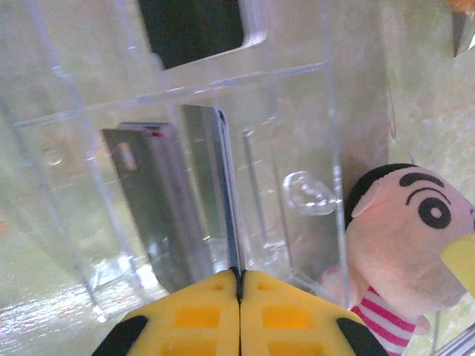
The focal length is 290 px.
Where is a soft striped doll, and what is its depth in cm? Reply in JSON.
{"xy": [404, 213], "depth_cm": 18.7}
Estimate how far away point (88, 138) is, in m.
0.150
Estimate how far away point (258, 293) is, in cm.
7.4
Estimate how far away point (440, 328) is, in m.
0.414
